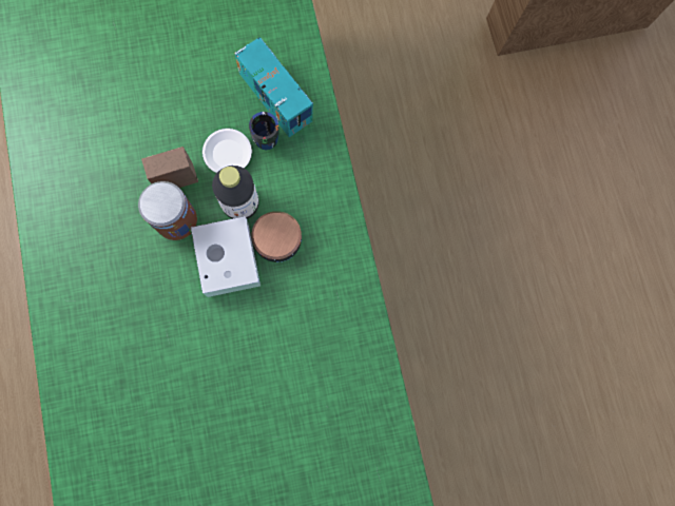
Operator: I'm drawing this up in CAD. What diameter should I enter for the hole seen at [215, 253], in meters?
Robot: 0.031
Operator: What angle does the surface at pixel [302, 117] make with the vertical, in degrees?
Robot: 1
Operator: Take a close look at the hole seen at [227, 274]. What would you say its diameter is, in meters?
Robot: 0.013
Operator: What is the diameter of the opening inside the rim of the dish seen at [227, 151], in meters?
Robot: 0.079
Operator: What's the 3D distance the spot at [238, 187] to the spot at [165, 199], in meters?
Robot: 0.120
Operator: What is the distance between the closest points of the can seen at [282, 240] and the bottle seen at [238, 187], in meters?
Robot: 0.018
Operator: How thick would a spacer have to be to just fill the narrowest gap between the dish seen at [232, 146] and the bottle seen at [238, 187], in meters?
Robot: 0.016
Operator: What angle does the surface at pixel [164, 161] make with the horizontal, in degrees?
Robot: 0
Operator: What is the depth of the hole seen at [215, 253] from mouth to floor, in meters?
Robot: 0.031
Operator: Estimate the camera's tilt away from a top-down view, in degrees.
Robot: 12
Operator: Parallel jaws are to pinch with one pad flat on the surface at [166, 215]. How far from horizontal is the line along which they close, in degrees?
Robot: 89
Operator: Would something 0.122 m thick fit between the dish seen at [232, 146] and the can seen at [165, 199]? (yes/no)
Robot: no
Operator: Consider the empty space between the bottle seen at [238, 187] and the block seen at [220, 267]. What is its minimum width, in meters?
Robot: 0.007
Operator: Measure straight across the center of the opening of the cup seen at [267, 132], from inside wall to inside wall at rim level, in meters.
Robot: 0.041
